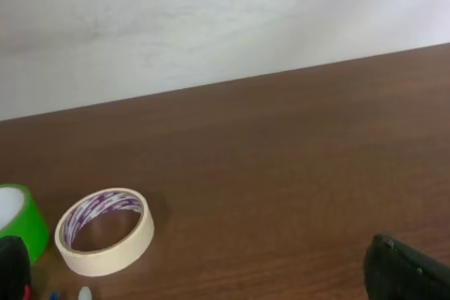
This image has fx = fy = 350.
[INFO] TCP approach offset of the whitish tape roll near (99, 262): 146 mm.
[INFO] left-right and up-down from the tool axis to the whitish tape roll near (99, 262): Left: 86 mm; down: 161 mm.
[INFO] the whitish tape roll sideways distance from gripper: Left: 86 mm.
